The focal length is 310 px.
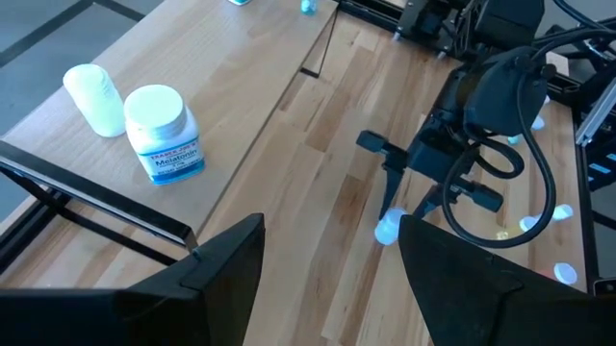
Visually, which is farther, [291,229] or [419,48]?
[419,48]

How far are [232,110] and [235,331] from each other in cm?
28.8

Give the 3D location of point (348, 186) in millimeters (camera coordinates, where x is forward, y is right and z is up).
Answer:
(486, 60, -17)

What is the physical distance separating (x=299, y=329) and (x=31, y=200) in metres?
0.376

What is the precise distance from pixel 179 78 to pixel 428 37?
56.2 cm

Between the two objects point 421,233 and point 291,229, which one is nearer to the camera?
point 421,233

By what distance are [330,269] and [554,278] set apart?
311 mm

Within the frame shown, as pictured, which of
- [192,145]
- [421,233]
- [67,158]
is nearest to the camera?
[421,233]

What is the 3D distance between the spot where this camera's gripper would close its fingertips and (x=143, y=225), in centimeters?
19.1

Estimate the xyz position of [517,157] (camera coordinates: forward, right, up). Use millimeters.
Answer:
(341, 229, 21)

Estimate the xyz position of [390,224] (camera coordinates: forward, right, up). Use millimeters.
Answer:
(408, 105, -63)

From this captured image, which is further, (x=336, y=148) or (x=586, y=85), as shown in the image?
(x=586, y=85)

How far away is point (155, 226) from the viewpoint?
23.1cm

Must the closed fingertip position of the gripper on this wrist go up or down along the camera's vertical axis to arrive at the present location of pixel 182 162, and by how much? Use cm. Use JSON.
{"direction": "up", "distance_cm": 3.0}

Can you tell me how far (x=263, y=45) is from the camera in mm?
388

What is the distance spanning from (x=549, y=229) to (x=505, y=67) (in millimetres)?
378

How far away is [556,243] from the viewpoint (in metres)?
0.501

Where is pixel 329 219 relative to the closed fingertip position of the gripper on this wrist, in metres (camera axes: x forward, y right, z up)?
(0.345, 0.018, -0.045)

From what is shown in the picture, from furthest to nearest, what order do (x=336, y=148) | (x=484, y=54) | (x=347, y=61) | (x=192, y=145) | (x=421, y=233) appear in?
1. (x=347, y=61)
2. (x=336, y=148)
3. (x=484, y=54)
4. (x=192, y=145)
5. (x=421, y=233)

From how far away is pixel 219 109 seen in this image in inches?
13.00

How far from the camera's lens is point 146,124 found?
213mm

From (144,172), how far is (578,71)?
0.886 meters

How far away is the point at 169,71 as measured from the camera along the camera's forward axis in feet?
1.123

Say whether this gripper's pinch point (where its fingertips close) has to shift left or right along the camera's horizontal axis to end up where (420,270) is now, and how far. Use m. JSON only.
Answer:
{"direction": "right", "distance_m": 0.023}

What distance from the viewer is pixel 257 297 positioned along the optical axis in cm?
38.7

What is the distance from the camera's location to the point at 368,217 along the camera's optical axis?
1.529 ft

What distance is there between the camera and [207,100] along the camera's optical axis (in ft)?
1.091
